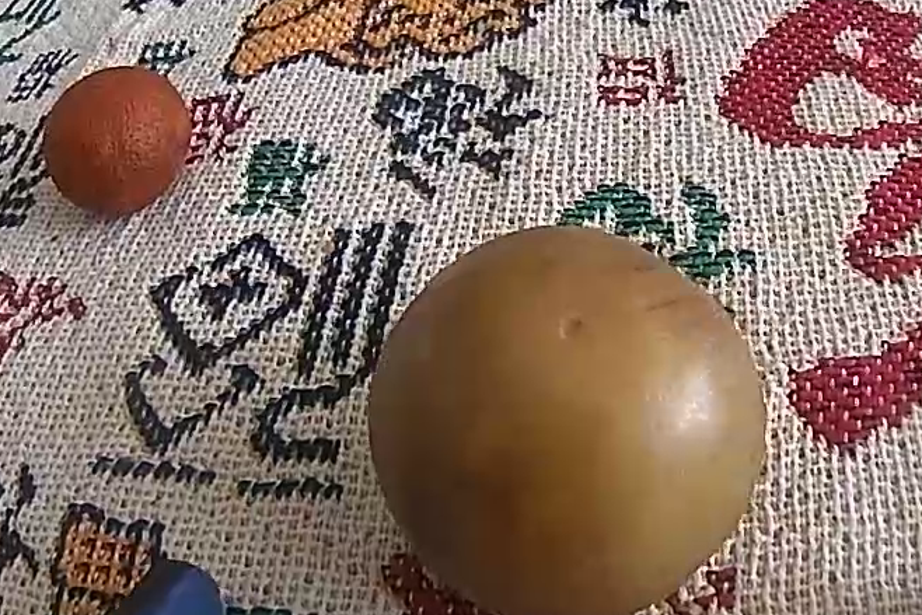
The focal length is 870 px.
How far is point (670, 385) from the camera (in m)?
0.089
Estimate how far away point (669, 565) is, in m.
0.093
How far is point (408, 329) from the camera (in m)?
0.096
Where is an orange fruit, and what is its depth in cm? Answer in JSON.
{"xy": [117, 140], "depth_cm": 14.6}
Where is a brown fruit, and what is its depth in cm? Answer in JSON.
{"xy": [569, 427], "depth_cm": 8.6}
